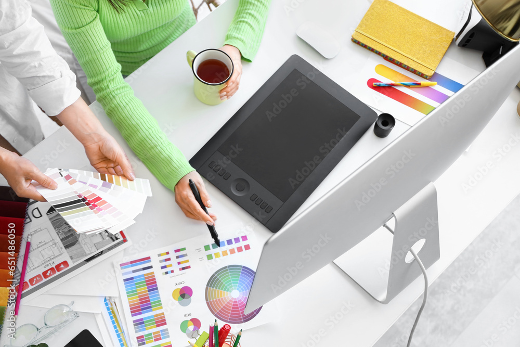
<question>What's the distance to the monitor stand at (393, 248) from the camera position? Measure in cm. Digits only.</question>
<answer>94.2</answer>
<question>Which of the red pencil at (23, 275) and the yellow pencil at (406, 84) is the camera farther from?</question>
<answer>yellow pencil</answer>
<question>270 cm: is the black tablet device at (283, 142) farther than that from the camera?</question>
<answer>nope</answer>
